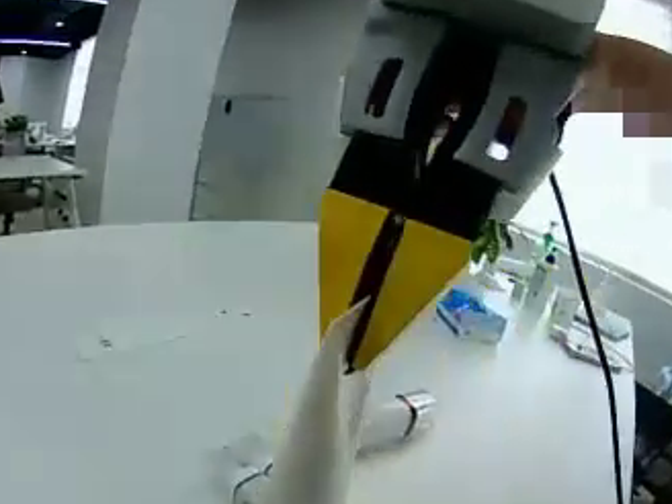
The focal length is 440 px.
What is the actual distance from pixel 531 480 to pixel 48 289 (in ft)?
2.56

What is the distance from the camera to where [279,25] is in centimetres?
285.0

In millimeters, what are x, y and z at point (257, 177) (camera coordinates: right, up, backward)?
(-546, 539, -3001)

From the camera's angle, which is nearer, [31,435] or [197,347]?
[31,435]

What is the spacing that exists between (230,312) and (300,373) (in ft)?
0.67

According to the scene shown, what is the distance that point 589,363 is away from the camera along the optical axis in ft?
2.90

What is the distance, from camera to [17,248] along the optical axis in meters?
0.80

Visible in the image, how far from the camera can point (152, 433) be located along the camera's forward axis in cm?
36.0

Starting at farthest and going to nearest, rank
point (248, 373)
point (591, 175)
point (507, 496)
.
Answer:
point (591, 175), point (248, 373), point (507, 496)

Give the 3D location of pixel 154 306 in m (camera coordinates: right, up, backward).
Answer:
(-0.294, -0.079, -0.656)

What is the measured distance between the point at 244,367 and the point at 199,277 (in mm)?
358

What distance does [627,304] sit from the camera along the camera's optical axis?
1.78 meters

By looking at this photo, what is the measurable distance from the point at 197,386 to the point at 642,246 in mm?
2339

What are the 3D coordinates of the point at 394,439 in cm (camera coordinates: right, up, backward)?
(6.5, -20.1, -43.4)

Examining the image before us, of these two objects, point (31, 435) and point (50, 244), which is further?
point (50, 244)

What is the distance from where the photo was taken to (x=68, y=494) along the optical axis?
0.25m

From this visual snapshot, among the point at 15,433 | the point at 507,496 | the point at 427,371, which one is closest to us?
the point at 15,433

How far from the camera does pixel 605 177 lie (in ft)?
6.60

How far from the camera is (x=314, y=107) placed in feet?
9.09

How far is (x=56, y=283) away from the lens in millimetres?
654

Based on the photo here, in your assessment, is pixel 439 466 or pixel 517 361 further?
pixel 517 361

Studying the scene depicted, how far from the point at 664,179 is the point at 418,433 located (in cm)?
228.8

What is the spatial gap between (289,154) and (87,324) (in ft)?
8.05
